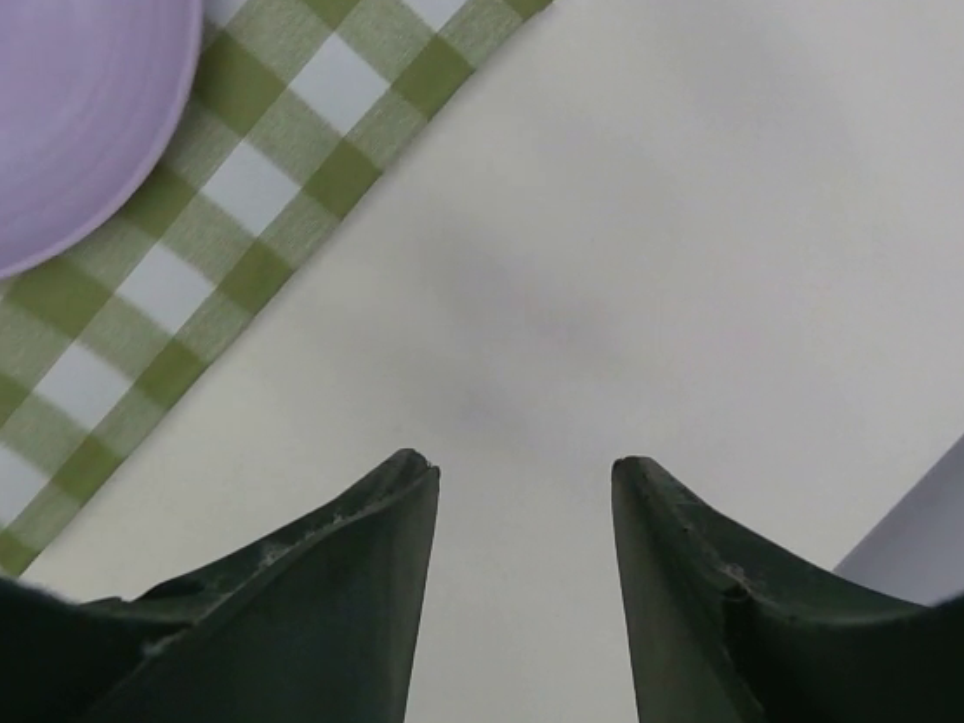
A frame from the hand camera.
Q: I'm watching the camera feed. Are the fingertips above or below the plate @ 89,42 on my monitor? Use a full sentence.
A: In the image, the fingertips are below the plate @ 89,42.
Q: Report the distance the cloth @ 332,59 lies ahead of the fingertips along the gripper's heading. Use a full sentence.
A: Ignoring sideways offset, the cloth @ 332,59 is ahead of the fingertips along the approach axis by 15.1 cm.
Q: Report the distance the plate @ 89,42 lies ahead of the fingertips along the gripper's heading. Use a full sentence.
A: Ignoring sideways offset, the plate @ 89,42 is ahead of the fingertips along the approach axis by 13.0 cm.
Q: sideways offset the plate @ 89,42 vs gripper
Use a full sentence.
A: For the fingers to line up with the plate @ 89,42, the hand should shift 13.5 cm to the left.
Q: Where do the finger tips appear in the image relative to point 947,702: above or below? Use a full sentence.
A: In the image, the finger tips are above point 947,702.
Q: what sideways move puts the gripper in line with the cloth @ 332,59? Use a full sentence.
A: The left/right displacement of the cloth @ 332,59 relative to the tool tip is 6.7 cm to the left.
